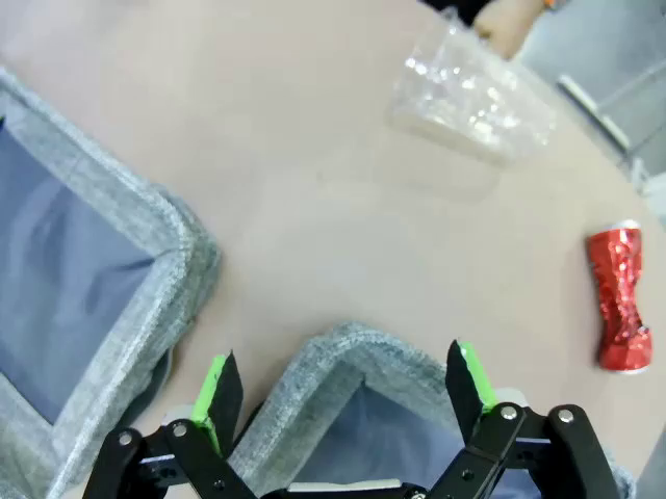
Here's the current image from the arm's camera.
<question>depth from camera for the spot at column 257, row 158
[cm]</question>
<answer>25.8</answer>
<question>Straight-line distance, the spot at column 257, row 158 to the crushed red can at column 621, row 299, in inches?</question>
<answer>12.1</answer>
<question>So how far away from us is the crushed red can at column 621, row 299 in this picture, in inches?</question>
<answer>9.7</answer>
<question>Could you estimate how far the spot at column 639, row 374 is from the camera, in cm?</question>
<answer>28.0</answer>
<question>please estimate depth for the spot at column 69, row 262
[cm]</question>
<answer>22.3</answer>
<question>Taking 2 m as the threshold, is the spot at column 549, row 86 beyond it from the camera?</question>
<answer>no</answer>
